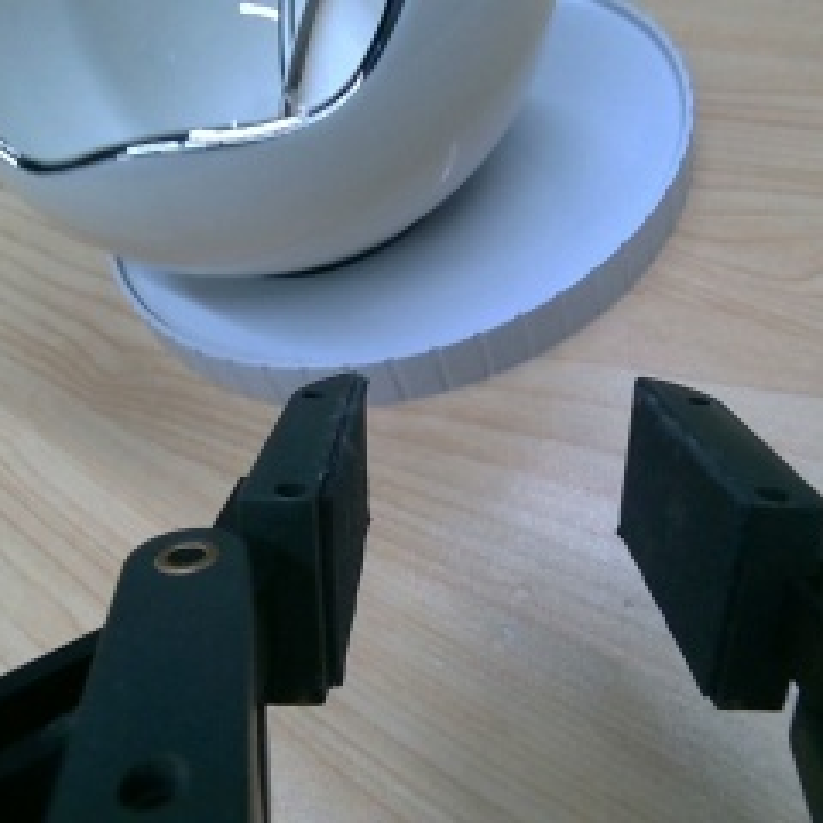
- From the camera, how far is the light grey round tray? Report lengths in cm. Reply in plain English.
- From the viewpoint of this photo, the light grey round tray is 18 centimeters away.
